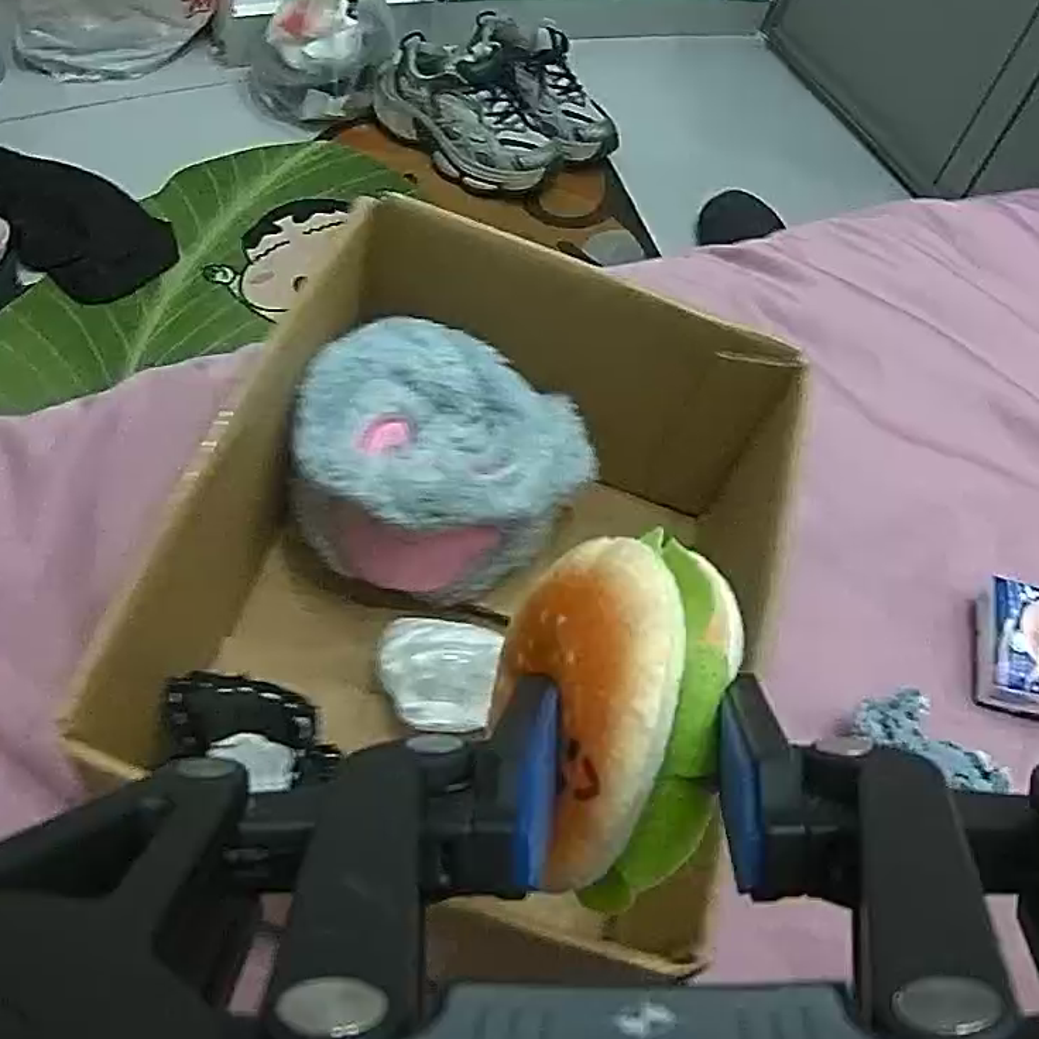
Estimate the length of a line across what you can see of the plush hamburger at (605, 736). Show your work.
Actual size ≈ 4.9 cm
Opposite edges: (576, 891), (645, 535)
Size in pixels = sqrt((645 - 576)^2 + (891 - 535)^2) = 363 px
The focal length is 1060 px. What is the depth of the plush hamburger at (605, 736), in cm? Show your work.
Distance from the camera = focal length * actual size / size in pixels = 1060 * 4.9 / 363 = 14.3 cm
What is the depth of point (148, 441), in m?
0.333
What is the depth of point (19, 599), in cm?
27.9
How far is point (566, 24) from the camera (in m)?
1.436
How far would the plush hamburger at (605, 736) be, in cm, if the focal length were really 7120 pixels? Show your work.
Distance from the camera = focal length * actual size / size in pixels = 7120 * 4.9 / 363 = 96.1 cm
